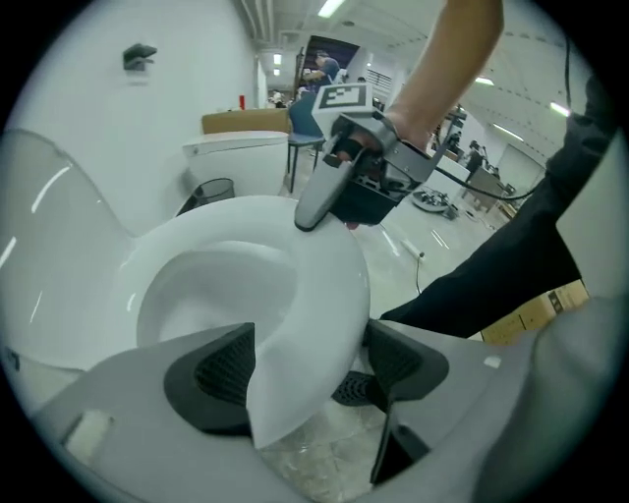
**Question:** The point at [402, 138] — depth?
[A] 30 cm
[B] 19 cm
[C] 12 cm
**Answer:** [C]

**Question:** The point at [306, 165] — depth?
[A] 449 cm
[B] 274 cm
[C] 168 cm
[D] 735 cm
**Answer:** [C]

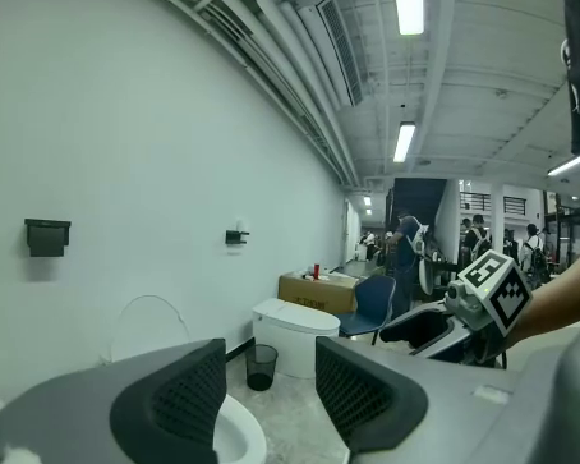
**Question:** The point at [377, 106] — depth?
[A] 229 cm
[B] 106 cm
**Answer:** [A]

**Question:** The point at [440, 255] — depth?
[A] 165 cm
[B] 339 cm
**Answer:** [B]

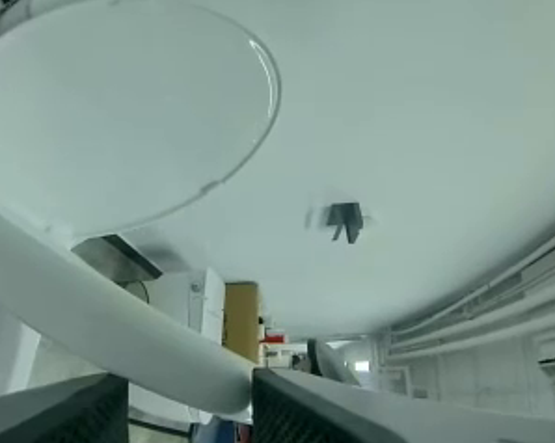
**Question:** The point at [334, 281] — depth?
[A] 390 cm
[B] 789 cm
[C] 192 cm
**Answer:** [C]

**Question:** The point at [254, 261] — depth?
[A] 448 cm
[B] 764 cm
[C] 153 cm
[D] 262 cm
**Answer:** [C]

